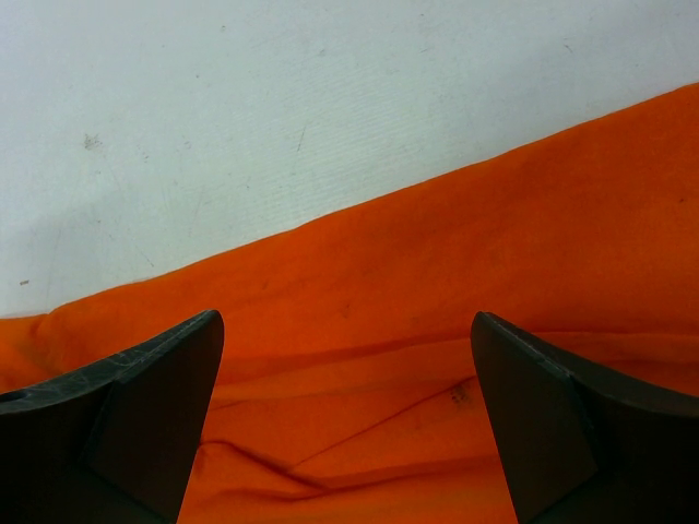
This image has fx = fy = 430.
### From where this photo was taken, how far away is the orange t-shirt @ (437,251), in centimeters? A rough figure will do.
Approx. 24 centimeters.

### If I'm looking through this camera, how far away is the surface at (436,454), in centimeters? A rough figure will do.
Approx. 23 centimeters.

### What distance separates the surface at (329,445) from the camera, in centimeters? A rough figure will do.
Approx. 25 centimeters.

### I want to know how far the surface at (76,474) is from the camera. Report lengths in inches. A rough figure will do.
Approx. 3 inches.

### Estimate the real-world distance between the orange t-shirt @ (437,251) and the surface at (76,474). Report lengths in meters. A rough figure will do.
Approx. 0.20 meters.

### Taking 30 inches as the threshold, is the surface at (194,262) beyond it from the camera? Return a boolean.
False

